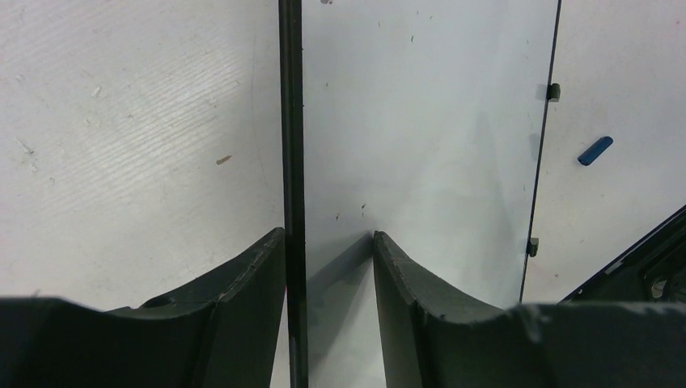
Centering the tool tip on the glossy white whiteboard @ [425, 70] calls for a sideways translation of 44 millimeters to the right.
For the fingertips to be even with the glossy white whiteboard @ [425, 70], the arm must advance 69 millimeters.
